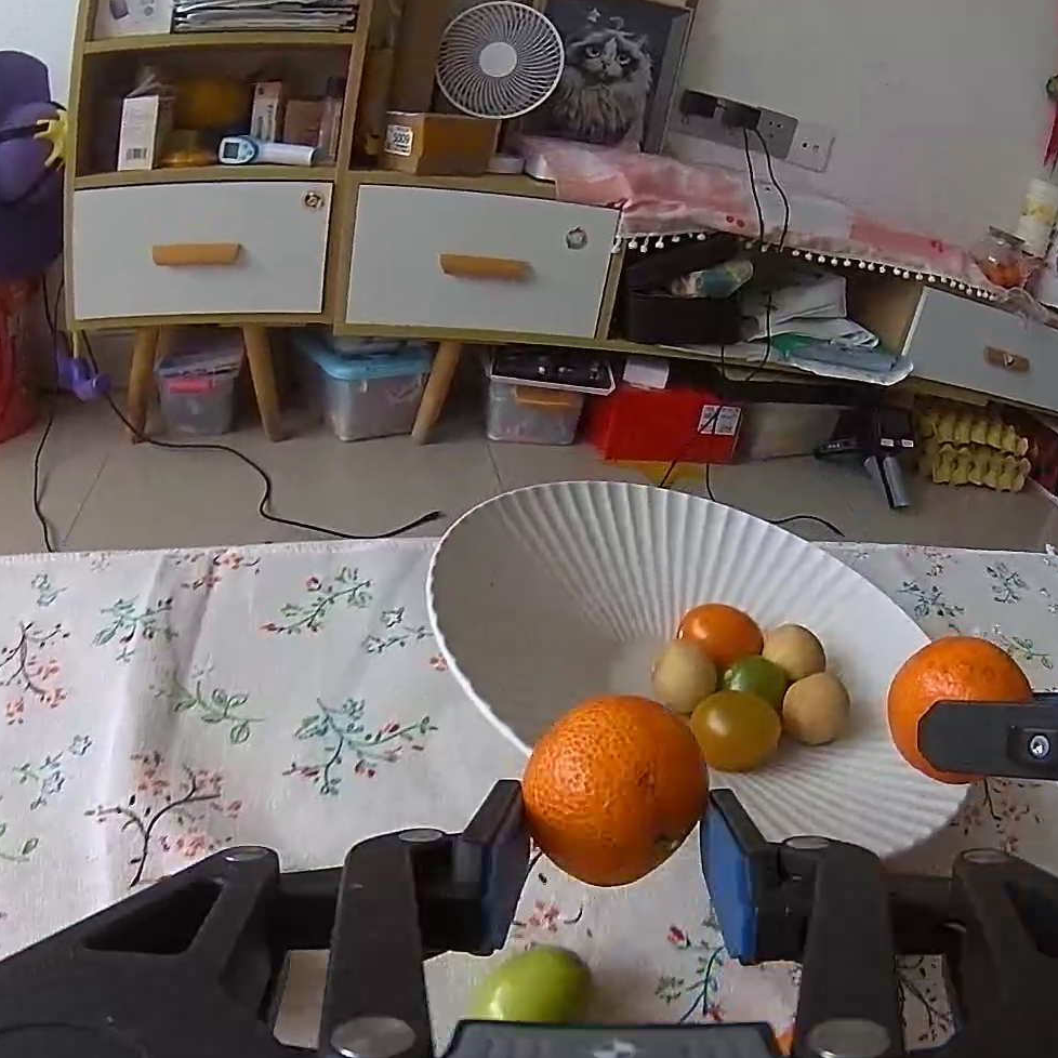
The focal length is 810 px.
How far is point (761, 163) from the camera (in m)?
1.134
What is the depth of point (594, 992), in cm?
20.8
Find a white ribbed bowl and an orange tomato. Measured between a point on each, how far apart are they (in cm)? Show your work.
White ribbed bowl: pixel (556, 587), depth ~ 31.4 cm
Orange tomato: pixel (724, 632), depth ~ 30.7 cm
Offset across the image ~ 6.7 cm
Depth offset = 31.4 - 30.7 = 0.7 cm
Total distance = sqrt(offset across the image**2 + depth offset**2) = sqrt(6.7**2 + 0.7**2) = 6.7 cm
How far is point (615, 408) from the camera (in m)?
1.190
